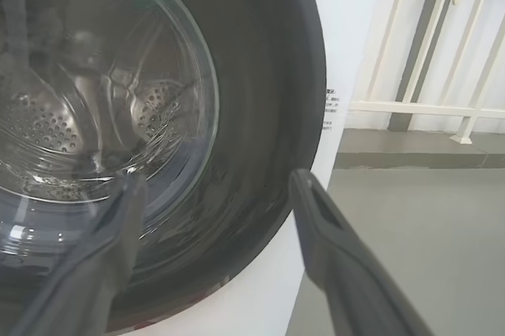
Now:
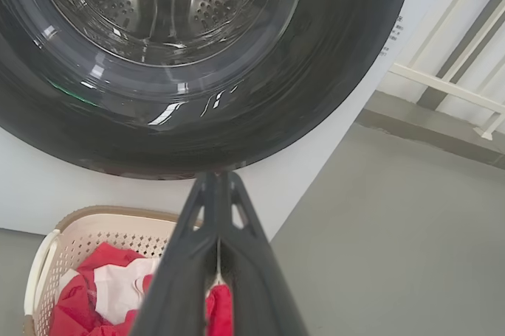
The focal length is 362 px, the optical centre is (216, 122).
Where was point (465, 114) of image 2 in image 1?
[437, 125]
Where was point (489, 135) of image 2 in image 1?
[467, 140]
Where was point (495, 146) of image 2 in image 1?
[477, 148]
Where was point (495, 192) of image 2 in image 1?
[496, 196]
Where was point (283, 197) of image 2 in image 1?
[279, 298]
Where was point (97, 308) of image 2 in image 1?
out of view
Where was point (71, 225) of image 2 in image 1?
out of view
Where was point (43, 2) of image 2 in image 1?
out of view
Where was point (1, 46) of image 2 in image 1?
out of view
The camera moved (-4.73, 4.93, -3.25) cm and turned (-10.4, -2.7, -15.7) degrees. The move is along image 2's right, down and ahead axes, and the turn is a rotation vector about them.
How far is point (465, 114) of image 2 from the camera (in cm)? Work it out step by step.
Match in image 1: (437, 125)
Lens distortion: small
Without the rotation = (437, 125) rotated by (10.4, 2.7, 15.7) degrees = (461, 123)
Shift in y = 123 − 114 = 9 px, too small to triangulate
Depth ≈ 160.9 cm
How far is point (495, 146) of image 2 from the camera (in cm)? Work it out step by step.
Match in image 1: (477, 148)
Lens distortion: too large to triangulate
Depth ≈ 150.6 cm
